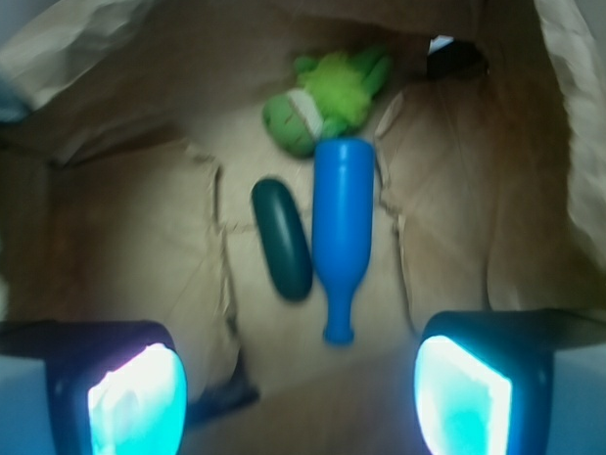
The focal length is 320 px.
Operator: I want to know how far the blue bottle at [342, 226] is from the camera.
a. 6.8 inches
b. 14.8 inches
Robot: a. 6.8 inches
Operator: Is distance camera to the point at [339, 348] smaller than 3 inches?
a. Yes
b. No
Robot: b. No
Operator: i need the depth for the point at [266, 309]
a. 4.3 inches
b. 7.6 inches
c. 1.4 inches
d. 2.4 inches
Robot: b. 7.6 inches
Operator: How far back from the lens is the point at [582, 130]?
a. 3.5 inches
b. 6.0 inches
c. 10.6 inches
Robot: a. 3.5 inches
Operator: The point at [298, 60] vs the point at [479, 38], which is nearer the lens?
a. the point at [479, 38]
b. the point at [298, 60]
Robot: a. the point at [479, 38]
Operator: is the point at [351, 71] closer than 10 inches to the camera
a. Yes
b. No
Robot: a. Yes
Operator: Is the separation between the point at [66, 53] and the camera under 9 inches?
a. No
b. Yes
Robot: b. Yes
